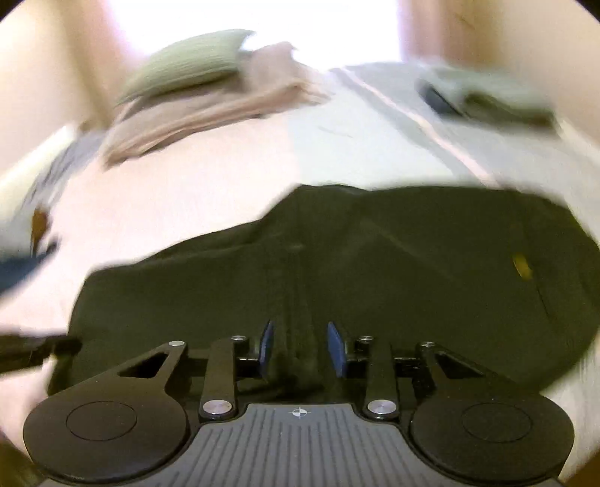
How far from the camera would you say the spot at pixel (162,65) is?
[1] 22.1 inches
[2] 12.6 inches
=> 1
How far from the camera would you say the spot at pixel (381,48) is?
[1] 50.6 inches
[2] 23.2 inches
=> 1
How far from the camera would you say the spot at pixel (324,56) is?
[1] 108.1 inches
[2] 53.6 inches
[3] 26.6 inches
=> 2
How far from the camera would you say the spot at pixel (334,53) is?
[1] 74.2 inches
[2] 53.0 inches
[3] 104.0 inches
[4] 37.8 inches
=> 2
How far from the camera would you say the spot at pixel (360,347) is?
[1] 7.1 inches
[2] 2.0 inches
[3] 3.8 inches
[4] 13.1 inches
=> 3
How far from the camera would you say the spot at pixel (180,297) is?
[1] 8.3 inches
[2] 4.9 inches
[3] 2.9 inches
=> 1
